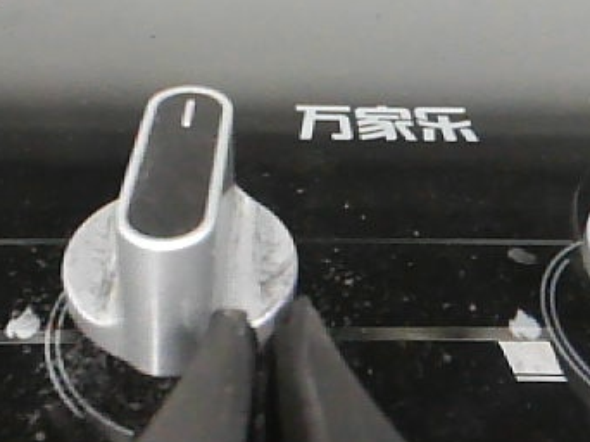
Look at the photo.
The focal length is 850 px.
the knob at (183, 249) from gripper fingertips (cm): 2.2
